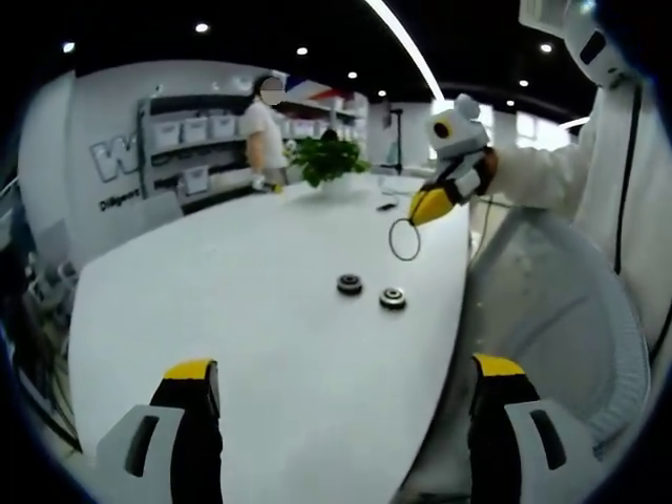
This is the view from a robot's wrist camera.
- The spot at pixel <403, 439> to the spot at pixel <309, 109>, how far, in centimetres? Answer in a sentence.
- Taking depth into account, the spot at pixel <403, 439> and the spot at pixel <309, 109> are 378.0 centimetres apart.
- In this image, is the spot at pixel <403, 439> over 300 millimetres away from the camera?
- No.
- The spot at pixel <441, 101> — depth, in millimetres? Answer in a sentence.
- Seen from the camera, the spot at pixel <441, 101> lies at a depth of 3943 millimetres.
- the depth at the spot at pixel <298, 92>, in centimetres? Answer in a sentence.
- The range from the camera to the spot at pixel <298, 92> is 304.5 centimetres.
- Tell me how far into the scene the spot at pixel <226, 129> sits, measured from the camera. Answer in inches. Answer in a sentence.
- The camera is separated from the spot at pixel <226, 129> by 72.2 inches.
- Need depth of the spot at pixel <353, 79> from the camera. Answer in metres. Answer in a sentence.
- In camera coordinates, the spot at pixel <353, 79> has a depth of 3.920 metres.
